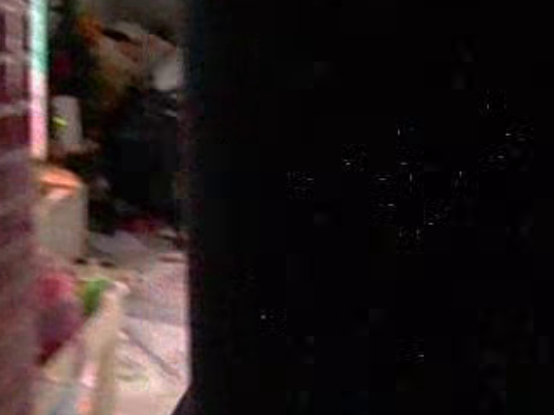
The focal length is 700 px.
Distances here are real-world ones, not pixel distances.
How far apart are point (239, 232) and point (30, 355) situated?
80.0cm

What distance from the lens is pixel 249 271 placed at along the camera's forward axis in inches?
2.41

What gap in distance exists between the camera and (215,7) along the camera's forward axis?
0.059 m

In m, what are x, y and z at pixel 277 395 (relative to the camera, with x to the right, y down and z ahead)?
(0.000, 0.017, 0.063)

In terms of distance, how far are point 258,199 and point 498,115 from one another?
0.021m

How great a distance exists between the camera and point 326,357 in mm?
62

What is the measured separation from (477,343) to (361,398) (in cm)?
1.2

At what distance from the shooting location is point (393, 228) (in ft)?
0.200

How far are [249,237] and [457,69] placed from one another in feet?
0.073

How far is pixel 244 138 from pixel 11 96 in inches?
25.86

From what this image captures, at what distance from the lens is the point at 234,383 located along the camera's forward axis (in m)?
0.062

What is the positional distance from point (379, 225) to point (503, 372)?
1.8cm

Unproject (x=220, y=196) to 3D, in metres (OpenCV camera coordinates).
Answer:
(-0.005, -0.001, 0.060)

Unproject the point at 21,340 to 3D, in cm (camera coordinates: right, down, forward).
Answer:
(-28.5, 14.8, 76.2)

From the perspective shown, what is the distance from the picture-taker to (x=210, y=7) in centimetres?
5.9

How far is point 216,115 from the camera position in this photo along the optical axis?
6.0cm

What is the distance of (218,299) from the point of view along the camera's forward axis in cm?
6.1

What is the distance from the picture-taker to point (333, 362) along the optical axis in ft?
0.205
